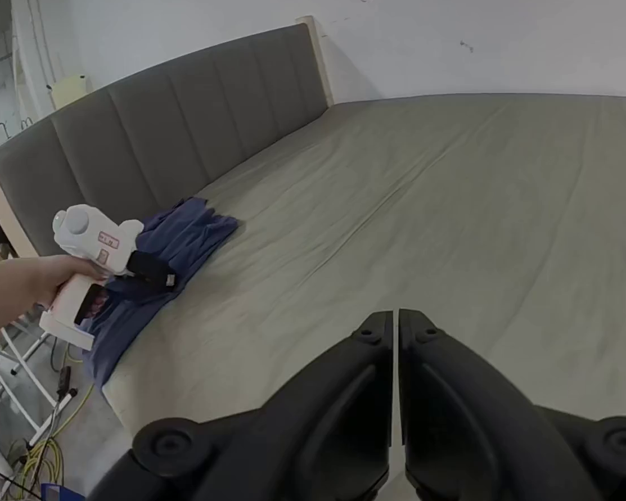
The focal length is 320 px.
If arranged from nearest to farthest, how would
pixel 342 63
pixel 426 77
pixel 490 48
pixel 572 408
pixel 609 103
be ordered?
1. pixel 572 408
2. pixel 609 103
3. pixel 490 48
4. pixel 426 77
5. pixel 342 63

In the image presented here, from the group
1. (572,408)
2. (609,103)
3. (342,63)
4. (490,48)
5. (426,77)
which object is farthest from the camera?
(342,63)

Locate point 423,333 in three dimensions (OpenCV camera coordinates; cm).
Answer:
(3.2, 2.6, 9.2)

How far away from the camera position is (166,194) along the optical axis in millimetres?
790

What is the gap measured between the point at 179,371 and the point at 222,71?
0.79 meters

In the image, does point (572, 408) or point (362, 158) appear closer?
point (572, 408)

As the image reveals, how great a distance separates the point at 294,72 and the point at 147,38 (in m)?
1.59

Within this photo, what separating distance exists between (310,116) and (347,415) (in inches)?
46.85

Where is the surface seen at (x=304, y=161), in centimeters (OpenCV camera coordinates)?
(-2.5, -22.2, 78.5)

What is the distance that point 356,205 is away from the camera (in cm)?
54.6

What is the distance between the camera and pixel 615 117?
0.48 metres

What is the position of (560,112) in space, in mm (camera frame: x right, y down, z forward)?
(621, -333, 581)

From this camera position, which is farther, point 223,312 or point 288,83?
point 288,83

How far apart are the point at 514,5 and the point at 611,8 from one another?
315 mm

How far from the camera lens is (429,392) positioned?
78 millimetres

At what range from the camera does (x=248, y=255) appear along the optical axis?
0.53 metres

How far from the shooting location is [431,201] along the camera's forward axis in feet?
1.58

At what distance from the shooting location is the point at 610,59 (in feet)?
1.69

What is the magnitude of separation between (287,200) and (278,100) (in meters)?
0.54

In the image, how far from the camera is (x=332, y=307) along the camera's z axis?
388 mm

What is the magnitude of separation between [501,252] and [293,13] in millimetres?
1252

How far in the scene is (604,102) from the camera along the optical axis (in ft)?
1.81
